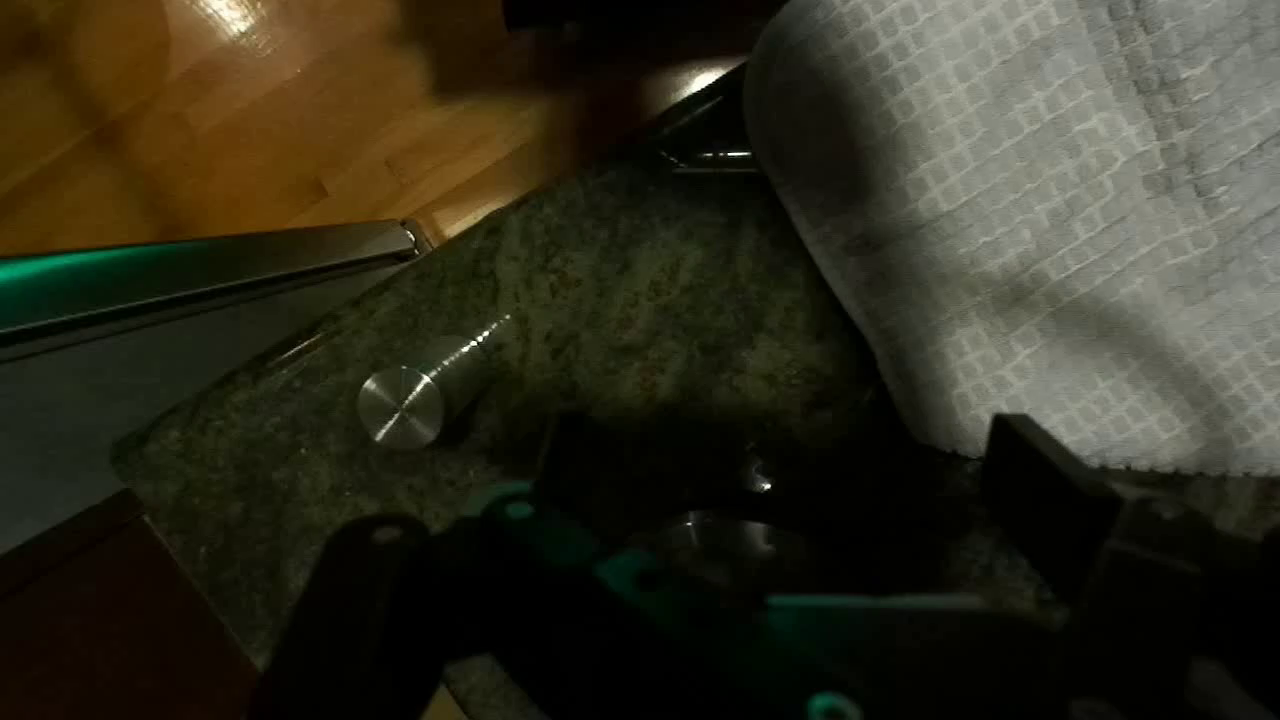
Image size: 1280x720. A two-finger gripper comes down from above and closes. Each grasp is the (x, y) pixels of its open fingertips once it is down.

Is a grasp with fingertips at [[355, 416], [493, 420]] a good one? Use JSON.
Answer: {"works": true}

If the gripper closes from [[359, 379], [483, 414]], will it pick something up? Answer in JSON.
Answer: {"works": true}

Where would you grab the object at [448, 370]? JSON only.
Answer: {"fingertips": [[378, 346], [462, 437]]}

